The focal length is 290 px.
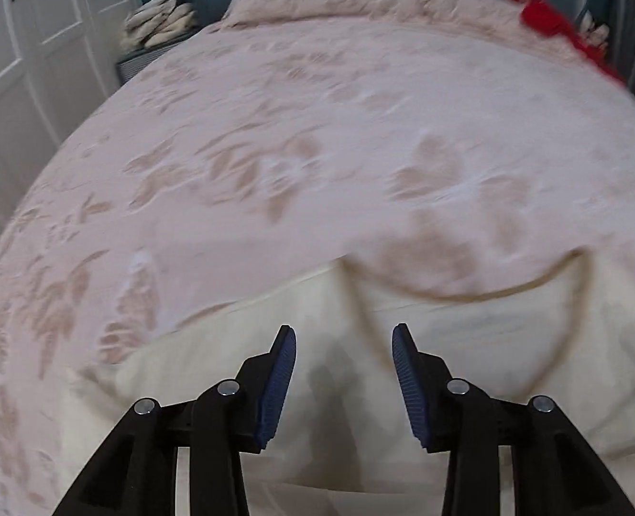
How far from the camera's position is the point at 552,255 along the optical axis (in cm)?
18.8

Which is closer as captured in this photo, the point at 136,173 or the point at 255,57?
the point at 136,173

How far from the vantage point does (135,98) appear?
1.491 feet

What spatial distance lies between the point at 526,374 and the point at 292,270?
0.570 ft

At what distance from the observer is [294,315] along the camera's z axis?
15.7 centimetres

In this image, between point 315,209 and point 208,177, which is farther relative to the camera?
point 208,177

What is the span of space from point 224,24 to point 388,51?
2.170 ft

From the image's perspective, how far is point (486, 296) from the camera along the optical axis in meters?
0.18

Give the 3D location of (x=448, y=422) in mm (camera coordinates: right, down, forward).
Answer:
(32, 43, 61)

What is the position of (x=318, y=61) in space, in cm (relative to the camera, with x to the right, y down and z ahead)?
(-0.5, -34.7, 43.9)

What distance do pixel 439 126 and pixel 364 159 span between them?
0.12m

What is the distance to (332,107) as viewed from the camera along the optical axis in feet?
1.08

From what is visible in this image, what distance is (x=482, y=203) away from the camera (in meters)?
0.23

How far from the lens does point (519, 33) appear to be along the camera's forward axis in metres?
0.61

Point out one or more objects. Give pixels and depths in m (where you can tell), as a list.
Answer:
- cream jacket (463, 341): 0.163 m
- bed (343, 135): 0.291 m
- red garment (549, 21)

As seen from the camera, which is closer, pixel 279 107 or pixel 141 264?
pixel 141 264

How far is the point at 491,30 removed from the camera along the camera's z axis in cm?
63.0

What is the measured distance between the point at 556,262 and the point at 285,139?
28.6cm
